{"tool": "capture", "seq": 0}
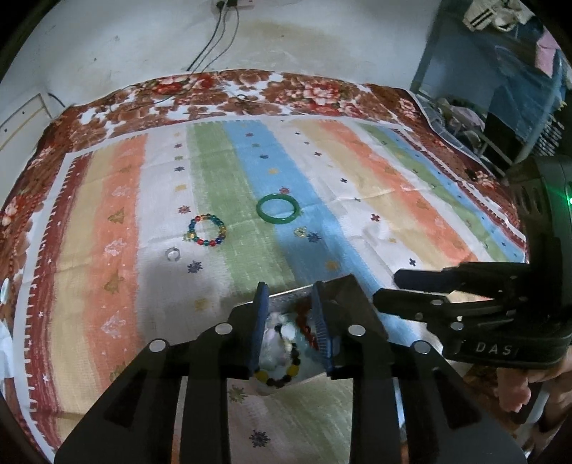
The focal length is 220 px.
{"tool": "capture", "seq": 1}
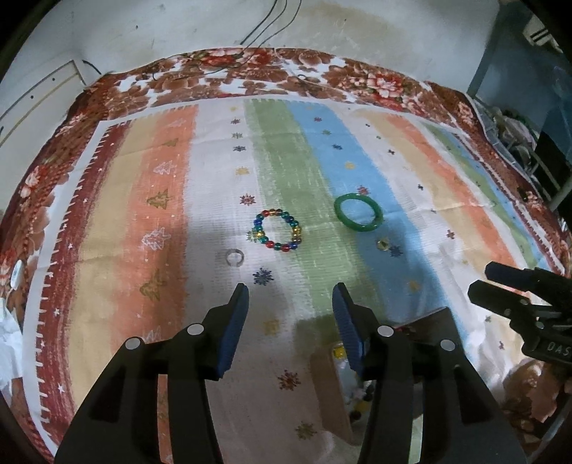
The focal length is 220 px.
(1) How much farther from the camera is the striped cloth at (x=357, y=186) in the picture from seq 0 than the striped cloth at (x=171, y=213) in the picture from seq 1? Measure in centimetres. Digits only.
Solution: 20
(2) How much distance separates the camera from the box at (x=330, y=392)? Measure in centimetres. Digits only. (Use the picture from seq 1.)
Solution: 16
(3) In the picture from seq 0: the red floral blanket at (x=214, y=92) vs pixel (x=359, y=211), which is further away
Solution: red floral blanket at (x=214, y=92)
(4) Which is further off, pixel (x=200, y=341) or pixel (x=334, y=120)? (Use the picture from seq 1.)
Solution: pixel (x=334, y=120)
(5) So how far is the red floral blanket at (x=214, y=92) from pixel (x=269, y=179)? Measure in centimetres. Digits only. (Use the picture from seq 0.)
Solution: 58
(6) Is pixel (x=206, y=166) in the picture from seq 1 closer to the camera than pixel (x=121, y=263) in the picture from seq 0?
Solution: no
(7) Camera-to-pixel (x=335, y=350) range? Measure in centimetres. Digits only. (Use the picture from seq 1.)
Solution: 20
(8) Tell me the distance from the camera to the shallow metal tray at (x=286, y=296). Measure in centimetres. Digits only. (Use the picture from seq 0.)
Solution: 23
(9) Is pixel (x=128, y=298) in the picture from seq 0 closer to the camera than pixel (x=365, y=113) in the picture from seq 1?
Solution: yes
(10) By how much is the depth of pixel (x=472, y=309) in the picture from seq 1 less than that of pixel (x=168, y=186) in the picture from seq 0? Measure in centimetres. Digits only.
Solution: 13
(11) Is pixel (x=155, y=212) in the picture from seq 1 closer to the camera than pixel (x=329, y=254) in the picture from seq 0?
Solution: yes
